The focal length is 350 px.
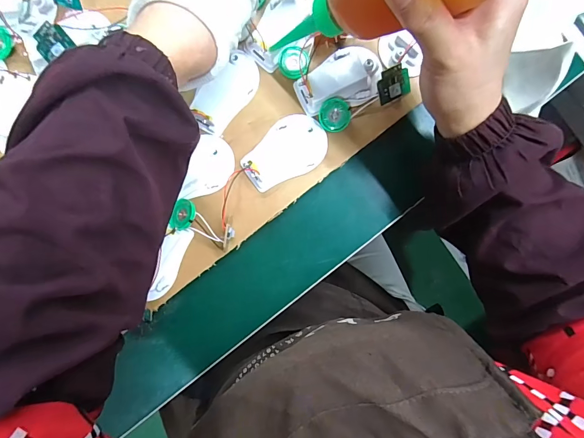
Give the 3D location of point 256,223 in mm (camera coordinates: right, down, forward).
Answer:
(-33, 5, 322)

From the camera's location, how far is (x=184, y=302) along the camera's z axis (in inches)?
12.95

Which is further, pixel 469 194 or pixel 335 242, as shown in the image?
pixel 335 242

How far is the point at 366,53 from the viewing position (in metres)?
0.319

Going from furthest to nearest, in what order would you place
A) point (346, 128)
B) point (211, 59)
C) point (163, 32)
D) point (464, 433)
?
point (346, 128)
point (211, 59)
point (163, 32)
point (464, 433)

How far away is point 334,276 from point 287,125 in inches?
9.23

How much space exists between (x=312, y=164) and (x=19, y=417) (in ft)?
0.837

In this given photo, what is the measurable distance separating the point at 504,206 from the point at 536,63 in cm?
11.4

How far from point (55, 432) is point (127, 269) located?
93 millimetres

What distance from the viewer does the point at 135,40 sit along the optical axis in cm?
20.6

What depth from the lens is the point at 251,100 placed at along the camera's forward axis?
1.088 feet

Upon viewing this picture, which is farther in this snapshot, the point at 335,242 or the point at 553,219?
the point at 335,242

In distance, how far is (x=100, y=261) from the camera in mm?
201

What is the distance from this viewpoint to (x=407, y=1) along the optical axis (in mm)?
192

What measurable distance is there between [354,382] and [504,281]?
0.161 metres

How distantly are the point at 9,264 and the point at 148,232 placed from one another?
3.41 inches

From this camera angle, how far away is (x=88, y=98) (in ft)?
0.629

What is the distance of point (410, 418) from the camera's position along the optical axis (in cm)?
19.9

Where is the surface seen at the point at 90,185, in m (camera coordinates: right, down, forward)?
(-0.109, -0.018, 0.194)

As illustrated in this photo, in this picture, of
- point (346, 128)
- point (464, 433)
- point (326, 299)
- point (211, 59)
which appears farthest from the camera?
point (326, 299)

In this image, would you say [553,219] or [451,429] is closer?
[451,429]

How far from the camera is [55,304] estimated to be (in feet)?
0.607

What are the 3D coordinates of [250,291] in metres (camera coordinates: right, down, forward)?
(-0.039, 0.069, 0.329)
